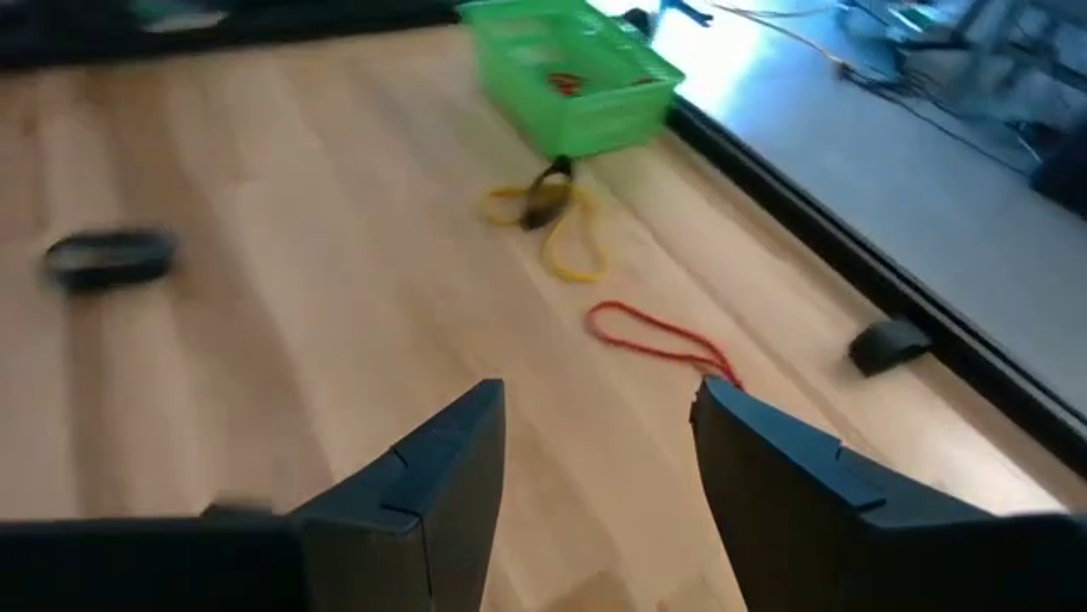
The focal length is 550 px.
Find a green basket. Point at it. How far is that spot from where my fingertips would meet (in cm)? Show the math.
Where the fingertips would meet: at (607, 400), depth ≈ 10.9 cm
Green basket: at (540, 36), depth ≈ 46.3 cm
Forward = object depth − fingertip depth = 46.3 − 10.9 = 35.4 cm
Right of the fingertips ≈ -2.1 cm
Down from the fingertips ≈ -24.6 cm
Straight-line distance = √(forward² + right² + down²) = √(35.4² + (-2.1)² + (-24.6)²) = 43.2 cm
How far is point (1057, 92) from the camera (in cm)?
244.4
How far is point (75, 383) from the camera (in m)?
0.240
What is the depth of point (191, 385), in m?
0.247
